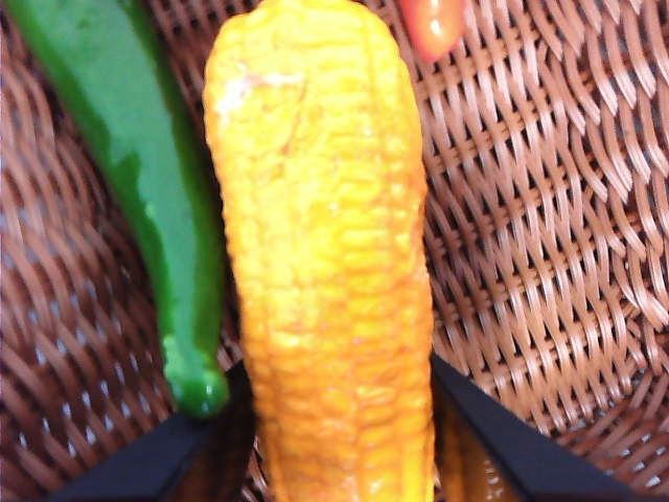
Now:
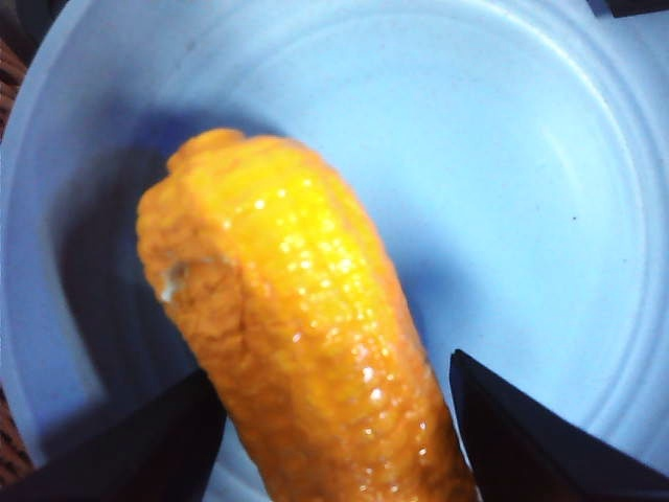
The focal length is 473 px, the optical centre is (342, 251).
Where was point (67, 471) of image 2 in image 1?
on the gripper
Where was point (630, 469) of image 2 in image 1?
on the gripper
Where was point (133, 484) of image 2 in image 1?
on the gripper
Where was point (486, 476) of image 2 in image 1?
on the gripper
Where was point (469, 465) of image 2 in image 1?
on the gripper
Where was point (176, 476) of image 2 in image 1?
on the gripper
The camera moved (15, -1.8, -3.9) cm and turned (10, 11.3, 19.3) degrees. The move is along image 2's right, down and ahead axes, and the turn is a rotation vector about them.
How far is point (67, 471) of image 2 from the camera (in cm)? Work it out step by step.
Same point in image 1: it moves with the camera, so can't triangulate
Depth ≈ 7.3 cm
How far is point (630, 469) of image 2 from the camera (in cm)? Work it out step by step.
Same point in image 1: it moves with the camera, so can't triangulate
Depth ≈ 7.1 cm
